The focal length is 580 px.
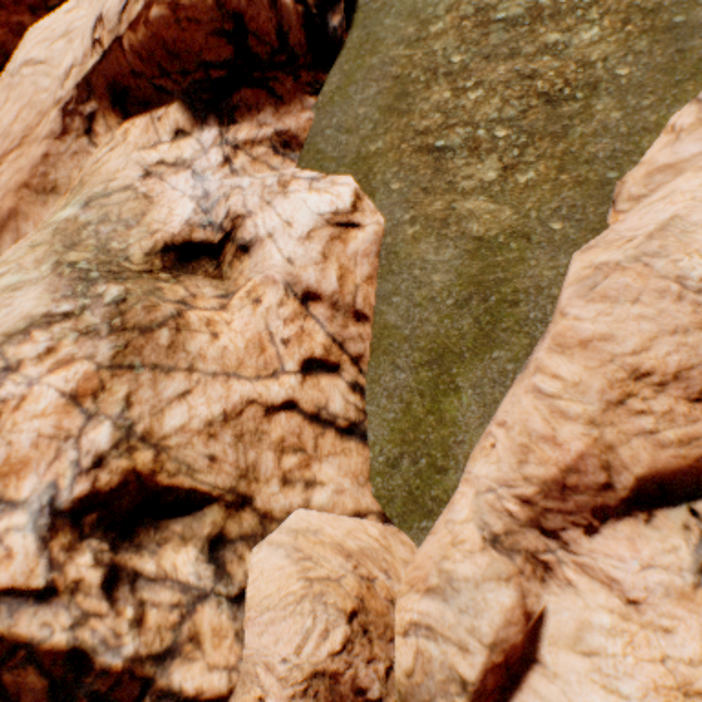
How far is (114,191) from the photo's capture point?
11.7 meters

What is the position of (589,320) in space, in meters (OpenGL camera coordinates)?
(2.87, 0.44, -7.70)

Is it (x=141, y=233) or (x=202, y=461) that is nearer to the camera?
(x=202, y=461)

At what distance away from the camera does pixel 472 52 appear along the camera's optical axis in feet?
38.4

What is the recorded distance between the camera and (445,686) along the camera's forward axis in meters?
7.51

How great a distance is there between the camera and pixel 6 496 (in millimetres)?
7556

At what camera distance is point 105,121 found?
1389cm

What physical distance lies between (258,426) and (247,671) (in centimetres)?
335

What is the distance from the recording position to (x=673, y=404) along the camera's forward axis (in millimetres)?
7257

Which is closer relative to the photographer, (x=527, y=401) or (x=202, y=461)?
(x=527, y=401)

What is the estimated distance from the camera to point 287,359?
34.8ft

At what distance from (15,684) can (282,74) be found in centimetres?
1220

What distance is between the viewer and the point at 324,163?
12453mm

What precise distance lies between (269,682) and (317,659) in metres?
0.71

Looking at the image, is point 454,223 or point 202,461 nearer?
point 202,461

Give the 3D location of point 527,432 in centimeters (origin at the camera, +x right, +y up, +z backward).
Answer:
(215, -95, -799)

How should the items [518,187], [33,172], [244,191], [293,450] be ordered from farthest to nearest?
[33,172], [244,191], [518,187], [293,450]

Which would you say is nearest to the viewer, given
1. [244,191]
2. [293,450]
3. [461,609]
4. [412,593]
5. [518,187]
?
[461,609]

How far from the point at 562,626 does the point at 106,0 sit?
52.9 ft

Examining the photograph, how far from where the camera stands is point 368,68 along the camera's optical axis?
12635 mm

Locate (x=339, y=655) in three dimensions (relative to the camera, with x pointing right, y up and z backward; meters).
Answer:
(-0.22, -3.63, -7.78)

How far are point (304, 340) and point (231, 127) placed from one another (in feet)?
18.6

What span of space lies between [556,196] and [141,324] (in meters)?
7.38
